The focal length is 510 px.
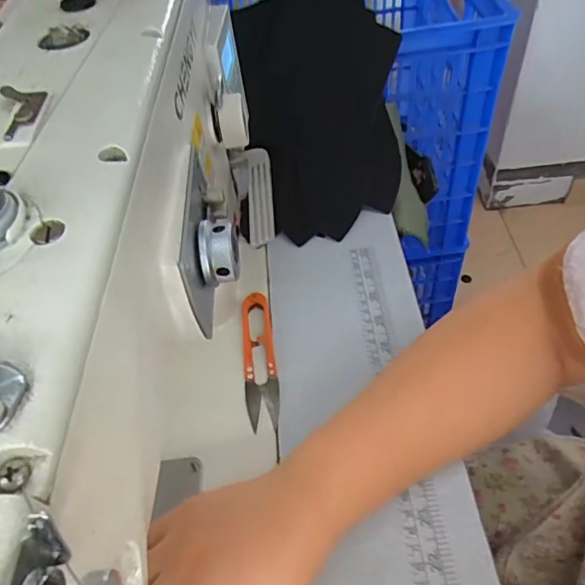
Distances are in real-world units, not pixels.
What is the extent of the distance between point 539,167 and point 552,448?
1.220m

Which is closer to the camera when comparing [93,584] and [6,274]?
[93,584]

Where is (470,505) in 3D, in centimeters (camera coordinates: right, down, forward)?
(11.4, 13.6, 32.2)

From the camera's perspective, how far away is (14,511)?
0.411ft

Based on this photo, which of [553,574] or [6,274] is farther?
[553,574]

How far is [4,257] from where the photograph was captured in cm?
17.7

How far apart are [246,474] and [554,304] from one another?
23.0cm

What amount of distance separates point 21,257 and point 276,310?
0.868 ft

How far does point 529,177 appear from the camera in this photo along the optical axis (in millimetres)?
1501

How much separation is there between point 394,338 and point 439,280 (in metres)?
0.616

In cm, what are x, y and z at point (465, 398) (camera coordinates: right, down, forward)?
(10.6, 6.5, 30.6)

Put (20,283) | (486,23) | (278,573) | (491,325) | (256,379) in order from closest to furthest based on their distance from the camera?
(20,283) → (278,573) → (491,325) → (256,379) → (486,23)

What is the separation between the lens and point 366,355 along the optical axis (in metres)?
0.401

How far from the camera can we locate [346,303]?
43.5cm

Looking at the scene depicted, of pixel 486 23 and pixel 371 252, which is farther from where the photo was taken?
pixel 486 23

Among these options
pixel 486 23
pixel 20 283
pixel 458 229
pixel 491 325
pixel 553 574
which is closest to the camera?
pixel 20 283

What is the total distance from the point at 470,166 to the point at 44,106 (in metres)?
0.674

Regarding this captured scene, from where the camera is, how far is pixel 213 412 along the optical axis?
38.5 cm

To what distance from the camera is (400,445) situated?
0.297m

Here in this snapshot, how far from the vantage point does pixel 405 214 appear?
19.95 inches

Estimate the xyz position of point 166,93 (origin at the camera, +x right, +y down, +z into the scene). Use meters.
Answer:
(-0.071, -0.113, 0.286)

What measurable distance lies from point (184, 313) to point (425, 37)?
0.527 m

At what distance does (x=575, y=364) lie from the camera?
1.003ft
